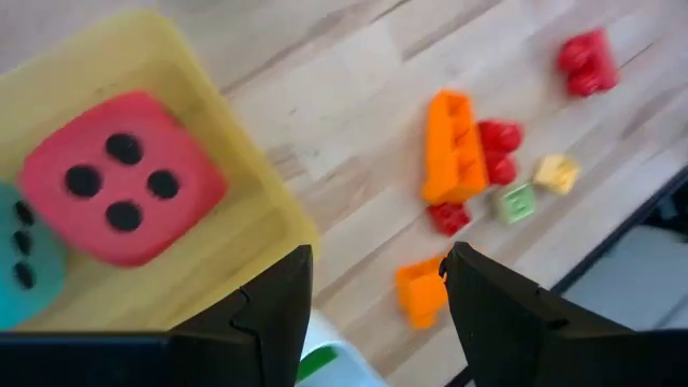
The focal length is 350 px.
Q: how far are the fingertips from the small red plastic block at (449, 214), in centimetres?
23.5 centimetres

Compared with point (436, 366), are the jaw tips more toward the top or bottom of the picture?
Top

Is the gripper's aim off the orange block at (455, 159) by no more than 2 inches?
Nope

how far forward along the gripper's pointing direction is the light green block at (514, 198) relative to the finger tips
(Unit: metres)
0.234 metres

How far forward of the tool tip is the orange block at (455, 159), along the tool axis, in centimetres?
18.3 centimetres

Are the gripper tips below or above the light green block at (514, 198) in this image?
Below

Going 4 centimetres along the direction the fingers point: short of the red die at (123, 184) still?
Yep

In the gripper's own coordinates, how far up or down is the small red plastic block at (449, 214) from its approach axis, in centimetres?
Down 7.2 centimetres

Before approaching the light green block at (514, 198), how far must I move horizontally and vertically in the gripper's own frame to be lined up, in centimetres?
Right 15.9 centimetres and down 6.6 centimetres

